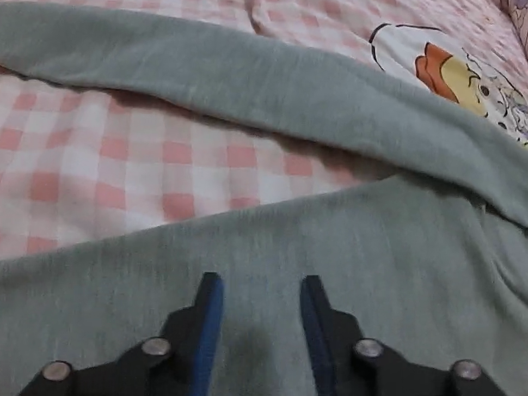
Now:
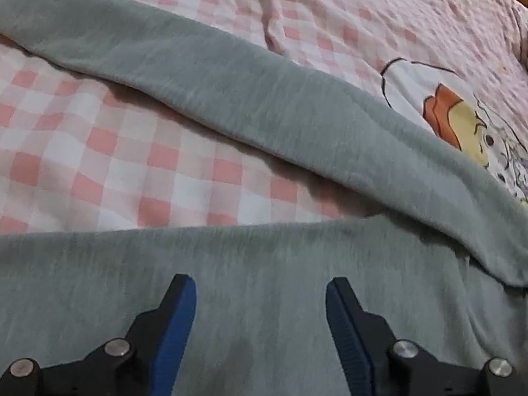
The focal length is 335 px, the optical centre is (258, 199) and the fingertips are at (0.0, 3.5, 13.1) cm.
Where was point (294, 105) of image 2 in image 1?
[294, 83]
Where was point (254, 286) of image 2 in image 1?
[287, 262]
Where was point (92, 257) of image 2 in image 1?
[126, 260]
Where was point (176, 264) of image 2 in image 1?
[210, 252]
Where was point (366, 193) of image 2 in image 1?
[376, 157]
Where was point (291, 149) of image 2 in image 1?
[298, 126]
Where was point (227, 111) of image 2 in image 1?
[231, 100]
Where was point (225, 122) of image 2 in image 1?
[230, 110]
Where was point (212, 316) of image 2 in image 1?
[252, 297]
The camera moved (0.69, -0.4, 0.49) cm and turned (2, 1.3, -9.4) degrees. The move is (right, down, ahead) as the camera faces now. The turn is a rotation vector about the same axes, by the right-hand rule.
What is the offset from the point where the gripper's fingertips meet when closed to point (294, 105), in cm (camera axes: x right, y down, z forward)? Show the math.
In image 1: (294, 83)
Lens distortion: small
Without the rotation = (294, 83) rotated by (-2, -1.3, 9.4) degrees = (303, 103)
Parallax in x = 303 - 294 = 9 px, too small to triangulate
Depth by eye: about 21.6 cm
Right of the camera: about 2.4 cm
Down from the camera: about -6.3 cm
From the fingertips = (right, down, depth) - fingertips = (2.4, -6.3, 21.6) - (0.0, 3.5, 13.1) = (2.4, -9.8, 8.5) cm
Is that point where the fingertips would close? no
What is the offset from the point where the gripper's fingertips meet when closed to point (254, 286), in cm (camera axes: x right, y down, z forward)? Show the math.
In image 1: (287, 262)
Lens distortion: small
Without the rotation = (287, 262) rotated by (-2, -1.3, 9.4) degrees = (268, 277)
Parallax in x = 268 - 254 = 14 px
Pixels from centre = 268 - 258 = 10 px
Depth = (focal length * move right - pixels from centre * move ahead) / parallax = (335 * 0.69 - 10 * 0.49) / 14 = (231.15 - 4.9) / 14 = 226.25 / 14 = 16.2 cm
Right of the camera = (x - centre x) * depth / focal length = (254 - 258) * 16.2 / 335 = -0.2 cm
Down from the camera = (y - centre y) * depth / focal length = (286 - 199) * 16.2 / 335 = 4.2 cm
From the fingertips = (right, down, depth) - fingertips = (-0.2, 4.2, 16.2) - (0.0, 3.5, 13.1) = (-0.2, 0.7, 3.1) cm
Is that point where the fingertips would close? no
